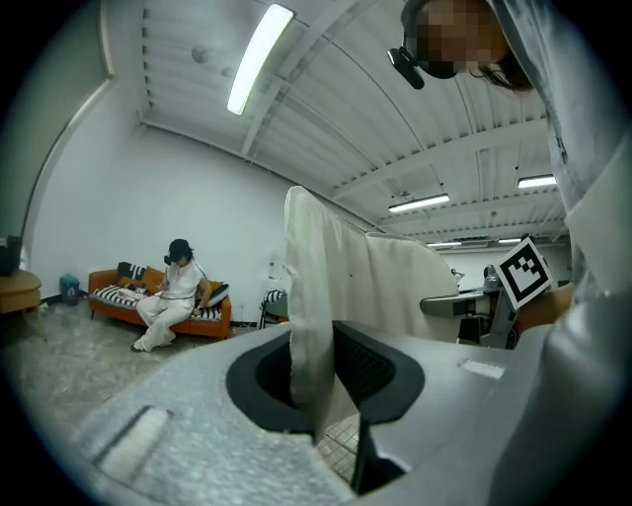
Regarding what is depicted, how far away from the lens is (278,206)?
2541mm

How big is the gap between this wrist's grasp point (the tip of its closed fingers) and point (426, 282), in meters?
0.17

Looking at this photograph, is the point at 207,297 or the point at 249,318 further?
the point at 249,318

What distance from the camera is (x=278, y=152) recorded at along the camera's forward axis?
85.62 inches

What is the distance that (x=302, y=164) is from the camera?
2.43m

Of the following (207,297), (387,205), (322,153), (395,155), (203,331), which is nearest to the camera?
(203,331)

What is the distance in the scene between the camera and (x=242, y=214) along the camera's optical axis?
2.16m

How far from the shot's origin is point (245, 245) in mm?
2183

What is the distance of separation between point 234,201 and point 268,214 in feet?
1.93

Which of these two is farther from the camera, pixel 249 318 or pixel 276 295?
pixel 249 318

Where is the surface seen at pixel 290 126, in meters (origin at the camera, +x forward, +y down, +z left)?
(1.663, -1.665, 0.377)

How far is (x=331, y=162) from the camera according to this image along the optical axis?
89.95 inches

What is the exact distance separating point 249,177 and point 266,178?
0.30m

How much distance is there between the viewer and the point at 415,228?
4076mm

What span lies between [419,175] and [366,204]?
1.45m

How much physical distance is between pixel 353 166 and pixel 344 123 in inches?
32.64

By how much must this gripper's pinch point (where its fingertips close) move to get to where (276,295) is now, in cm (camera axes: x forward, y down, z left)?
(154.3, 47.3, 50.3)

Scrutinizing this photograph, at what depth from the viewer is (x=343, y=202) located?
3.27 m

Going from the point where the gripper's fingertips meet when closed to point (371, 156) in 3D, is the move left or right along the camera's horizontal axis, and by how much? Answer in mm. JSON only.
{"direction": "right", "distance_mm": 800}

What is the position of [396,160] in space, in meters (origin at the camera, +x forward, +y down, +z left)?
(1.934, -1.370, -1.192)

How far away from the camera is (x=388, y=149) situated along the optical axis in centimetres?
178.2

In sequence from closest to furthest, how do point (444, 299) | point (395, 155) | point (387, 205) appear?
point (444, 299), point (395, 155), point (387, 205)

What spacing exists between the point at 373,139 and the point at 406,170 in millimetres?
658

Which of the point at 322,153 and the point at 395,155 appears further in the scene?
the point at 322,153

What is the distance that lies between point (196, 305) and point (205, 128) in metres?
2.55

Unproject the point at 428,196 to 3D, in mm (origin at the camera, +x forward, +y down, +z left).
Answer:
(2515, -1082, -2205)

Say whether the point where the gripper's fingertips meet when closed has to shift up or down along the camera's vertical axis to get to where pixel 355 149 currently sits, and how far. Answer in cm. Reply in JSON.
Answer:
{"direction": "up", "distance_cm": 152.7}
